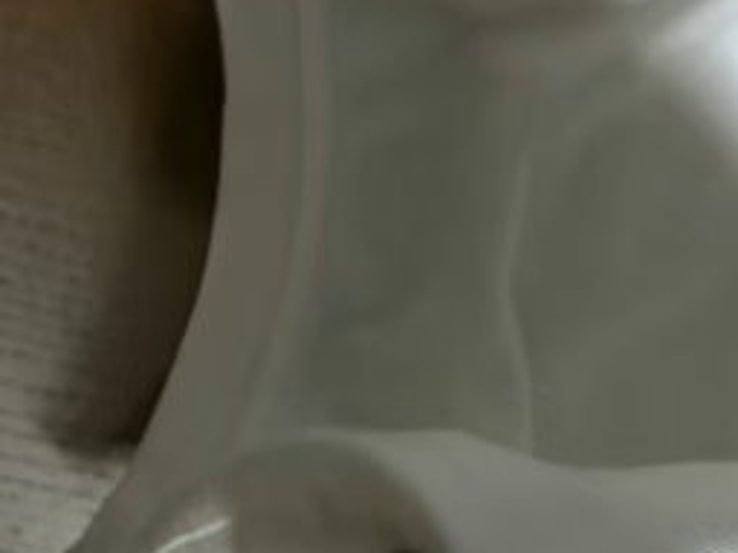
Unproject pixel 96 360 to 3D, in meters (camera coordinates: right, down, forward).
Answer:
(-0.051, 0.016, 0.185)

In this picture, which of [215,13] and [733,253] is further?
[733,253]

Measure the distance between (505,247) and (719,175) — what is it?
54 millimetres

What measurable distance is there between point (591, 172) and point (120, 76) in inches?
3.74

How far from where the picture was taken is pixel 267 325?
182 millimetres

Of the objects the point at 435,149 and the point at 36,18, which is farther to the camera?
the point at 435,149

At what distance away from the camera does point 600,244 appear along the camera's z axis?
199 mm

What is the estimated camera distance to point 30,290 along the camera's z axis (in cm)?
17.8

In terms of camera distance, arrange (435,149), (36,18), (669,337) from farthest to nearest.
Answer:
(669,337) → (435,149) → (36,18)

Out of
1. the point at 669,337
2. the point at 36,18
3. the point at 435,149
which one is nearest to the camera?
the point at 36,18

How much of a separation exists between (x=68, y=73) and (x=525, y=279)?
0.096 meters

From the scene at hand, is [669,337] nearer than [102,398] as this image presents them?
No

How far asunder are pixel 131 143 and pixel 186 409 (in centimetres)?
5.1

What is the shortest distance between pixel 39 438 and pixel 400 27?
0.343 feet

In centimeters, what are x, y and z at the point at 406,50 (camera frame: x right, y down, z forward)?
(0.8, -4.4, 18.3)

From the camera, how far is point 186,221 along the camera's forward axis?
18.1 cm

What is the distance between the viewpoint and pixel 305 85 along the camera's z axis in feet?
0.577

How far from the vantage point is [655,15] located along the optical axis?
19.0 cm

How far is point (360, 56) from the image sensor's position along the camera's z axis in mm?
182

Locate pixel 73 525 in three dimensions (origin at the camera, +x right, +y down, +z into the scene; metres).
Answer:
(-0.057, 0.049, 0.193)

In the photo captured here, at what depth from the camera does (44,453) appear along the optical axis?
0.187 meters

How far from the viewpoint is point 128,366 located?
0.186 metres
